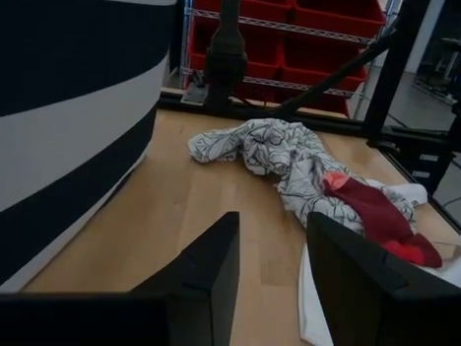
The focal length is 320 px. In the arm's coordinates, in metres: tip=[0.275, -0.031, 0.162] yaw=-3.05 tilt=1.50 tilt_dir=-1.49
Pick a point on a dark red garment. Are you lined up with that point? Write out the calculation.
Dark red garment: pixel (387, 227)
Where the gripper would land if it went straight down: below the picture
Gap right in the picture: about 0.170 m
Gap up in the picture: about 0.208 m
Picture right, in the arm's axes = (cos(yaw), sin(yaw)) = (cos(-3.05), sin(-3.05)) = (-0.996, -0.091)
Picture up, in the arm's axes = (-sin(yaw), cos(yaw)) = (0.091, -0.996)
Move = gap right * picture right + gap up * picture up = 0.170 * (-0.996, -0.091) + 0.208 * (0.091, -0.996) = (-0.150, -0.223) m
Goal = tip + move = (0.275, -0.031) + (-0.150, -0.223) = (0.125, -0.254) m
Length of the move = sqrt((-0.150)^2 + (-0.223)^2) = 0.269 m
Lined up (within 0.02 m)? 0.269 >= 0.02, so no
